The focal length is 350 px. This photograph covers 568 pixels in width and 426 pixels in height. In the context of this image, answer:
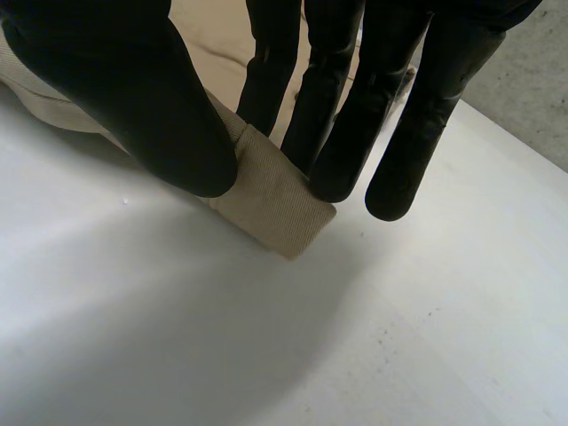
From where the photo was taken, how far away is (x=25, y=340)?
3.69 inches

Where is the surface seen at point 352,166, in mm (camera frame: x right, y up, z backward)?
(25, 15, -122)

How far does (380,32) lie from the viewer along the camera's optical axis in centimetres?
10.7

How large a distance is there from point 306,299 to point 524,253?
0.662ft

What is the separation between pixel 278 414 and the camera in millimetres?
105

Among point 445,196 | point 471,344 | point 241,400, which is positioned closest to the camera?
point 241,400

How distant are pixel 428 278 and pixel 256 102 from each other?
12.3 centimetres

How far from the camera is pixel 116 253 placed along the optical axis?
12.0 centimetres

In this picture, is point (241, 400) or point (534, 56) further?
point (534, 56)

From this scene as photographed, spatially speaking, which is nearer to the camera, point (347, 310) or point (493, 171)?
point (347, 310)

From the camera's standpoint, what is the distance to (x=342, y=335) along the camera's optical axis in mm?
133

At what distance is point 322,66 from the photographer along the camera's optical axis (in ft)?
0.449

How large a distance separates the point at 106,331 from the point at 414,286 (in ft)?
0.449

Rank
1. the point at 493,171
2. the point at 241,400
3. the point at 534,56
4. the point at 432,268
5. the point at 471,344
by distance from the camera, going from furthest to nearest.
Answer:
1. the point at 534,56
2. the point at 493,171
3. the point at 432,268
4. the point at 471,344
5. the point at 241,400

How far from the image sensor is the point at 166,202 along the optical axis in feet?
0.470

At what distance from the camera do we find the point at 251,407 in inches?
4.07

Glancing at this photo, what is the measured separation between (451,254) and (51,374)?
20.1cm

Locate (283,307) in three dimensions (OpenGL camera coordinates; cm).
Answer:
(0.1, -3.6, -13.1)

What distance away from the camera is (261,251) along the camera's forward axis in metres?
0.145

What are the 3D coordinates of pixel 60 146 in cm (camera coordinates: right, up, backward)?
(-9.1, 2.6, -14.3)

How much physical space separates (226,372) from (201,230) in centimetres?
5.5
